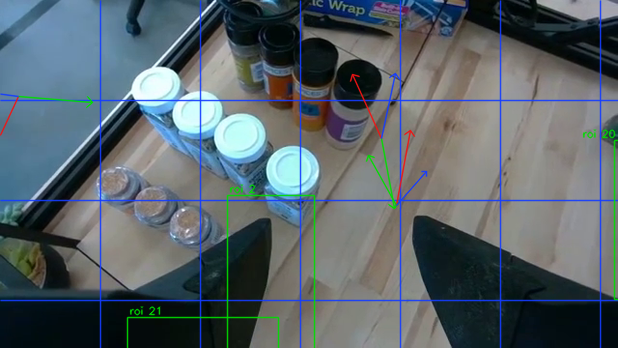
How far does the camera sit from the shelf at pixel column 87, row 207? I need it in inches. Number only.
15.7

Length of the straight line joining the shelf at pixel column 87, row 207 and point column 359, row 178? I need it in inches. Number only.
14.1

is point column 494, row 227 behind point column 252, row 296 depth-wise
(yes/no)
yes

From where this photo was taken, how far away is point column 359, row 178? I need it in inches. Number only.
16.9

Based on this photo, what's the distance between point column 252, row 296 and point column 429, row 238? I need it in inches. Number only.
2.1

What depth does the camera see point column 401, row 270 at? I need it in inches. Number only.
15.3

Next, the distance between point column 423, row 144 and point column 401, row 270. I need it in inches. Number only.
7.2

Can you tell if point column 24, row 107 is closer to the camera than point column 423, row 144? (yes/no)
no

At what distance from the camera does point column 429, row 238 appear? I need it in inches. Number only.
3.7

